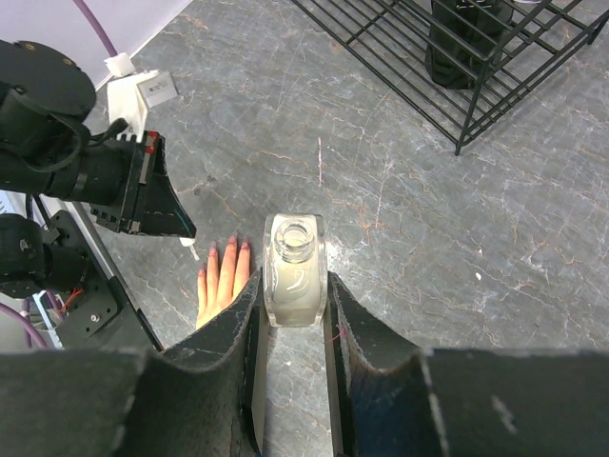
<question>Relative to where the small white cap at <119, 64> is, is the bottle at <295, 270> closer to the lens or farther from it? Format: JSON</question>
<answer>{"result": "closer"}</answer>
<question>in this photo, which way does the small white cap at <119, 64> have to slide to end up at the bottle: right or left? Format: JSON</question>
<answer>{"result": "right"}</answer>
<question>In the wrist camera image, which vertical direction is the bottle from the small white cap at <119, 64>? Reply with down or up. Format: JSON</question>
<answer>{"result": "down"}</answer>
<question>In the robot's view, is the bottle narrower than 5 centimetres? Format: JSON</question>
<answer>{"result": true}</answer>
